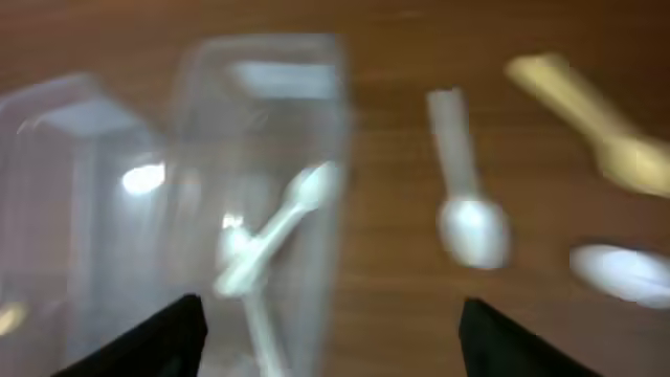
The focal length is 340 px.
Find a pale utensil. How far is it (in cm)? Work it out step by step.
Location: (471, 218)
Edges: (463, 99), (476, 267)
Span in the image = sqrt((476 - 463)**2 + (267 - 99)**2) = 169 px
True span ~ 15.6 cm
Depth = focal length * true span / span in the image = 340 * 15.6 / 169 = 31.4 cm
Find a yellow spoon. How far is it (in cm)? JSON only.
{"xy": [631, 155], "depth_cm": 27.8}
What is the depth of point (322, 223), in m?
0.331
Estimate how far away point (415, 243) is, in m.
0.306
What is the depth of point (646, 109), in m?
0.283
